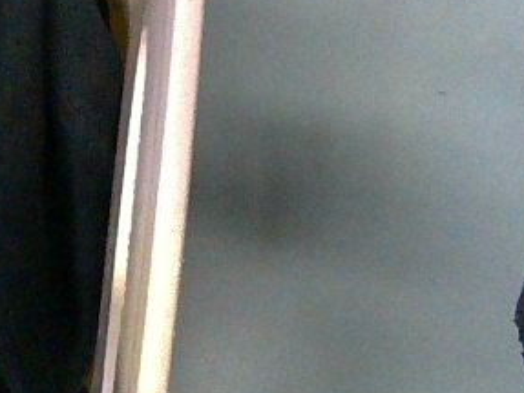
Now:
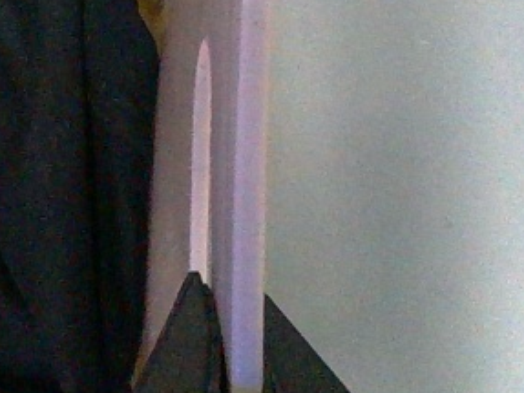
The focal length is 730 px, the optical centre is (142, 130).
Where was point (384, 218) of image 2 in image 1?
[416, 204]
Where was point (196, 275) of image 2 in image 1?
on the gripper
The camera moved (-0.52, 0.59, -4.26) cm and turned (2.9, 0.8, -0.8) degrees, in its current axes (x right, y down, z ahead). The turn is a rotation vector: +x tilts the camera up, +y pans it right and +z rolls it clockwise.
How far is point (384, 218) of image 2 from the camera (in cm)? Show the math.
Match in image 1: (416, 204)
Lens distortion: small
Corrected for the turn = (416, 204) rotated by (-2.9, -0.8, 0.8) degrees = (405, 245)
Parallax in y = 245 - 218 = 27 px
Pixels from centre = 245 - 130 = 115 px
Depth = (focal length · move down - pixels from centre · move ahead) / parallax = (730 · 0.59 - 115 · (-4.26)) / 27 = (430.7 - (-489.9)) / 27 = 920.6 / 27 = 34.1 cm
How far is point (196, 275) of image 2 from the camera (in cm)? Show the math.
Match in image 1: it moves with the camera, so can't triangulate
Depth ≈ 9.6 cm
